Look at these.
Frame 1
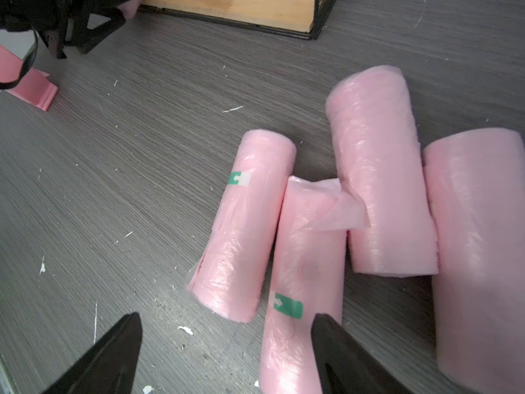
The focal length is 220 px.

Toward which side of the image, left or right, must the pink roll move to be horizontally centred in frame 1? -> left
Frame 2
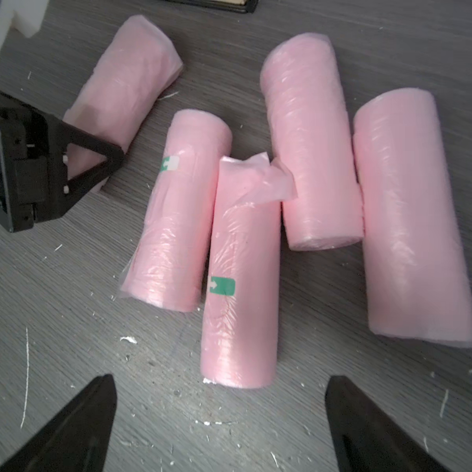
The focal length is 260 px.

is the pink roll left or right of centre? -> right
